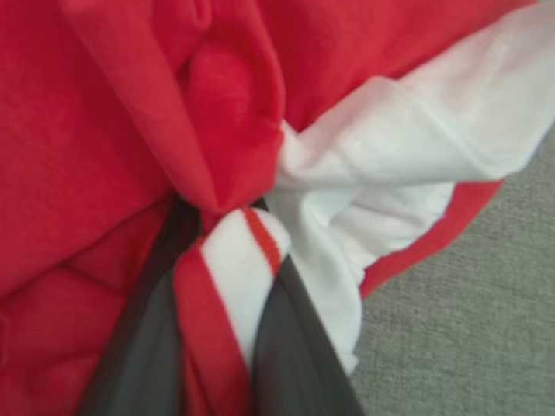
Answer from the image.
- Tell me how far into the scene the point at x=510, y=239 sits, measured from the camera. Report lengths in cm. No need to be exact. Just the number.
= 13
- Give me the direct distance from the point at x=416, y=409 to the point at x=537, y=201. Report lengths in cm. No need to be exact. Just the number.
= 8
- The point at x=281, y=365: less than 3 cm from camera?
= no
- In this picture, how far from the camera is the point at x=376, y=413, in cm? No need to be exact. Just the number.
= 11
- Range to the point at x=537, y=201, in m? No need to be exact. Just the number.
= 0.14
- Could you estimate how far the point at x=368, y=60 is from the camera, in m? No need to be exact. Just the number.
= 0.09
